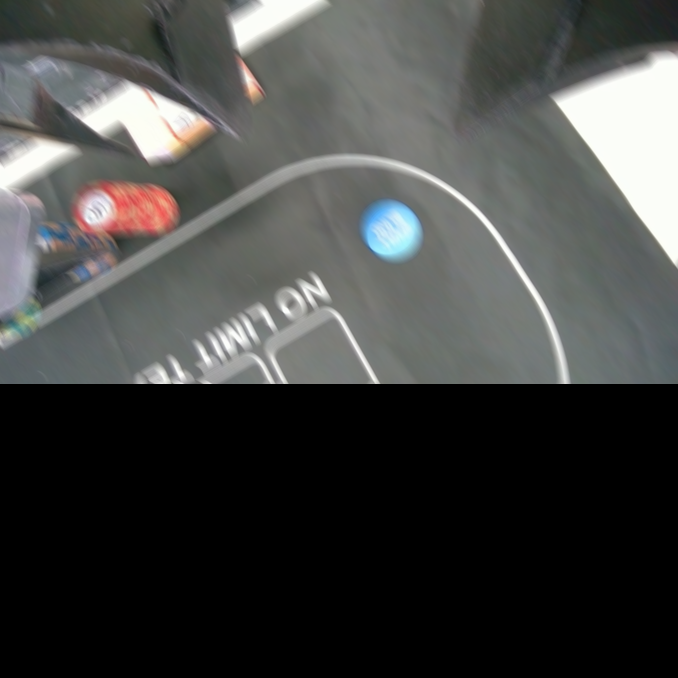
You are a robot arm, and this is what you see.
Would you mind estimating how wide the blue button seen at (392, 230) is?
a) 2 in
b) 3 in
a) 2 in
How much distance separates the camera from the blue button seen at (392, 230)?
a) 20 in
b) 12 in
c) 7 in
b) 12 in
